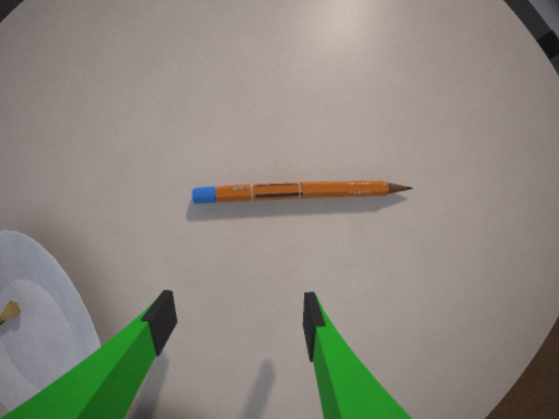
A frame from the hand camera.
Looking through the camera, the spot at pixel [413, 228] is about 179 mm away.
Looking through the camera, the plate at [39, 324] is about 139 mm away.
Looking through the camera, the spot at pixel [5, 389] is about 114 mm away.
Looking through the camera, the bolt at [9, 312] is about 126 mm away.
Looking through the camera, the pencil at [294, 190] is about 164 mm away.
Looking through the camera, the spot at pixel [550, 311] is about 191 mm away.
